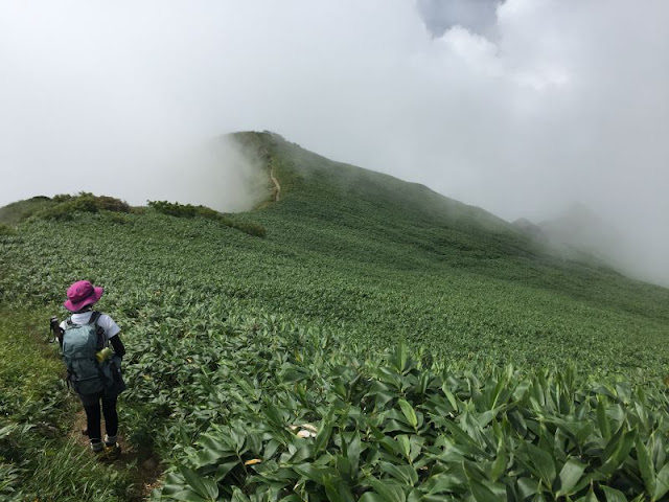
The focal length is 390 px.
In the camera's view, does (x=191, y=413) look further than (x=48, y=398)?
No

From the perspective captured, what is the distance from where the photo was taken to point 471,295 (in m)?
30.5

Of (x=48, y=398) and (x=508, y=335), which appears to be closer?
(x=48, y=398)

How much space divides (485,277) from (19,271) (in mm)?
42743

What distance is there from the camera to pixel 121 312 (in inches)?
385

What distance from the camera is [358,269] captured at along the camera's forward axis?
32.6 meters

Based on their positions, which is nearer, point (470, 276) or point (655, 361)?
point (655, 361)

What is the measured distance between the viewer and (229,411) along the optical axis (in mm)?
4926

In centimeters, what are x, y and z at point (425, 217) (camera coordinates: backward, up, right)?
(-7281, 641, 1725)

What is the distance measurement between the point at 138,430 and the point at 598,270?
87176 millimetres

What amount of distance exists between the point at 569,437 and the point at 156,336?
7.24 m

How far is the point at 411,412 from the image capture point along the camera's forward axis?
290cm

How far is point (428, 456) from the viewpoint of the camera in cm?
260

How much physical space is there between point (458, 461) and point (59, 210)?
34490 mm

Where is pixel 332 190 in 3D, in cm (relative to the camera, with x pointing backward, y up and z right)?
(-7025, 1094, -29)

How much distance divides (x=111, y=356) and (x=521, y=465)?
562 centimetres

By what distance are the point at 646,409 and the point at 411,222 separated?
216 feet

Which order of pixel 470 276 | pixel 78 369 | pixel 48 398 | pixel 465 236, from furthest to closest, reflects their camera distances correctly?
pixel 465 236 > pixel 470 276 > pixel 48 398 > pixel 78 369

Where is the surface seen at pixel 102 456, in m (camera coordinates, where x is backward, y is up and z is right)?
(-5.56, -2.96, -3.34)

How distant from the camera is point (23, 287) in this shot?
12.9 metres

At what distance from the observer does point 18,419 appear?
18.5ft

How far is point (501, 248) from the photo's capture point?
66750mm

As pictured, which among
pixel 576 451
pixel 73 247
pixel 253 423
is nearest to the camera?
pixel 576 451
